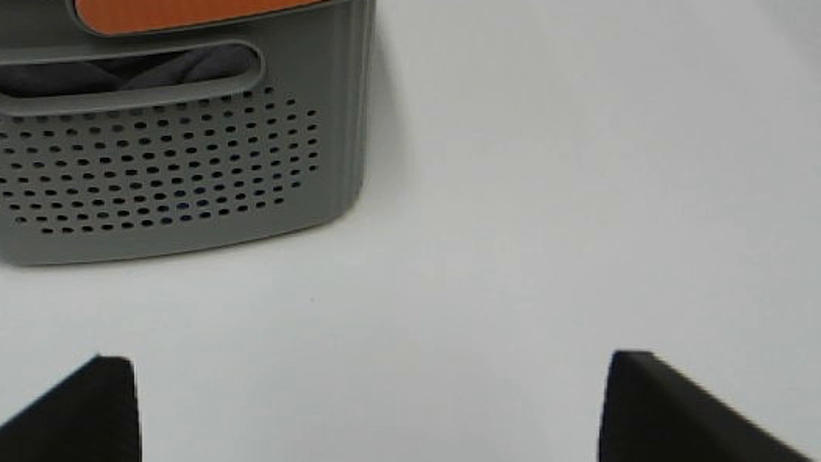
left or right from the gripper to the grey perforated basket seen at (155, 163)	left
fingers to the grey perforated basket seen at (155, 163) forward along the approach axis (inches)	10
